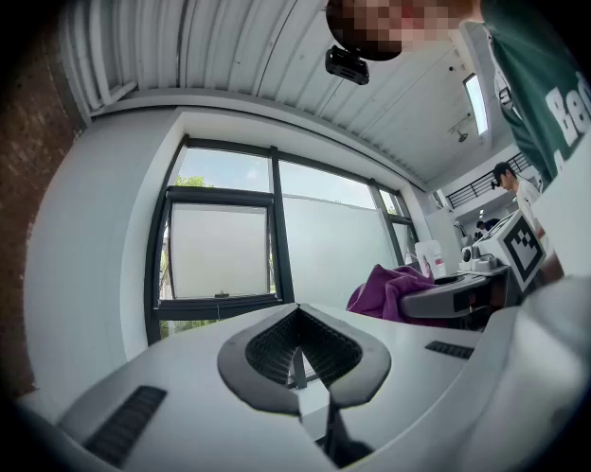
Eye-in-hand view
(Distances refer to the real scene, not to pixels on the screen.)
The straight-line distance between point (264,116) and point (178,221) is 123.8 cm.
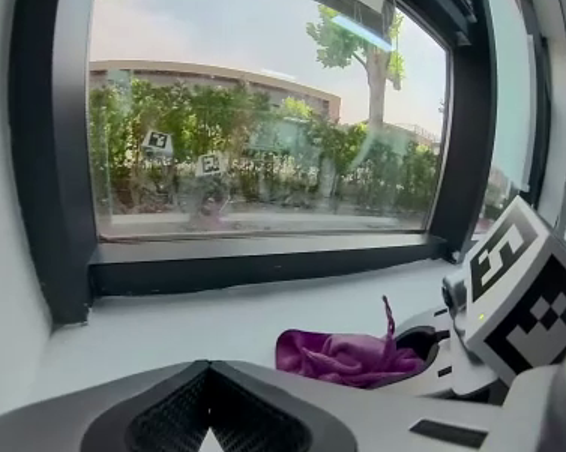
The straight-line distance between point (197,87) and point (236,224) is 23.0 cm.
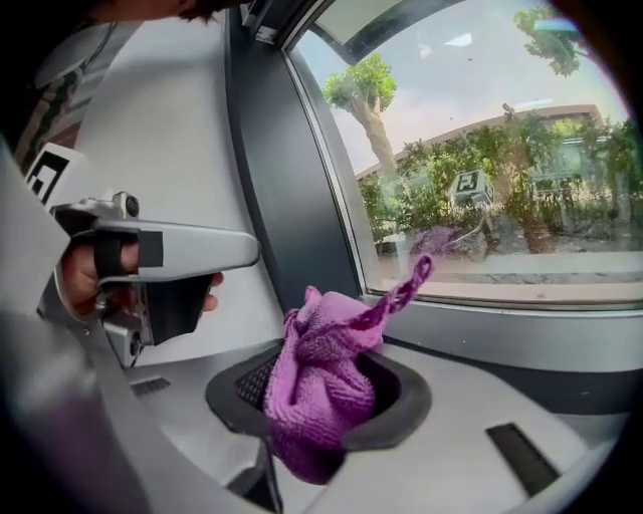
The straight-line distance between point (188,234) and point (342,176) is 22.0 cm.
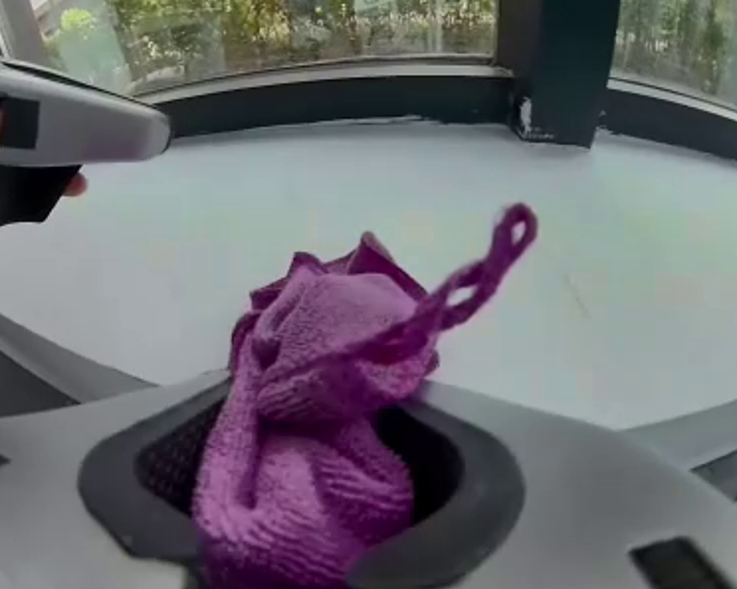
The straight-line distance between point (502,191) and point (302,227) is 14.8 cm.
